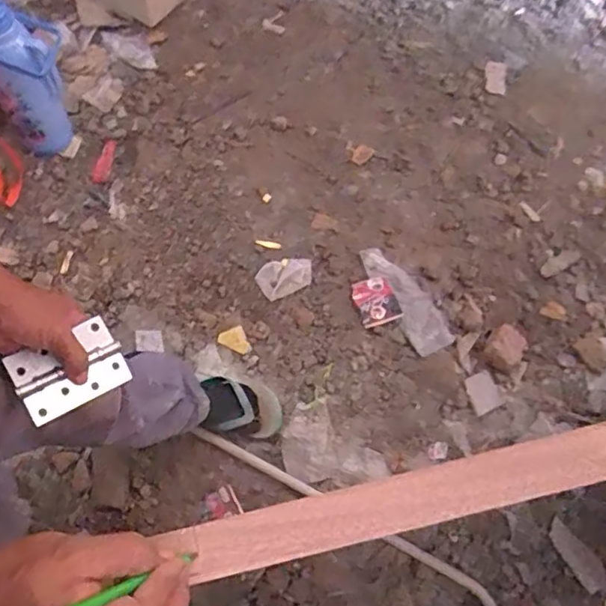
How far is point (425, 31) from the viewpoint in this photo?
1592 mm

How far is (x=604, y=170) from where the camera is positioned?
4.758 ft

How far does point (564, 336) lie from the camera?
130.3 cm

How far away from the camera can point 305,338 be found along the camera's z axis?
128.2 centimetres

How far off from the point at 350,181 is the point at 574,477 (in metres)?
1.105

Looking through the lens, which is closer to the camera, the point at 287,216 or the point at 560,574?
the point at 560,574

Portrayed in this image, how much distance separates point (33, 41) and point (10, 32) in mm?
45

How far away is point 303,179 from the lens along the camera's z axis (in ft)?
4.678

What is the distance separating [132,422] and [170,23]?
1.158m

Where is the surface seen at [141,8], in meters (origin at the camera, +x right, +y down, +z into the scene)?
(-0.417, -0.746, 1.490)

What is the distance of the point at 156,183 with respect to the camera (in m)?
1.391

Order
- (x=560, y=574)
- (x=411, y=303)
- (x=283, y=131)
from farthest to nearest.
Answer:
(x=283, y=131)
(x=411, y=303)
(x=560, y=574)

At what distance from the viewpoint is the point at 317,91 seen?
151.3 centimetres

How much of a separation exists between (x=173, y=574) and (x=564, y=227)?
1304 millimetres

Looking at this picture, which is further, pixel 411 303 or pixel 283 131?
pixel 283 131

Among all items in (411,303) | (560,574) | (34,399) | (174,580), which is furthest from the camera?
(411,303)

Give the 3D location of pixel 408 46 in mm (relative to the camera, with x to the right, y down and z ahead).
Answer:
(263, -665, 1597)

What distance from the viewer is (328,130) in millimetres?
1471

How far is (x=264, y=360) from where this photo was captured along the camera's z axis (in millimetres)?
1265

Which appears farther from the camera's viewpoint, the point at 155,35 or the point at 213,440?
the point at 155,35

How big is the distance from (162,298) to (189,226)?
0.599 feet

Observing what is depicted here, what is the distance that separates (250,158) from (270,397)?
23.56 inches

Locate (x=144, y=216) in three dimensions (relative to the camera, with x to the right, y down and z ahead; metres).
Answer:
(-0.377, -0.201, 1.360)
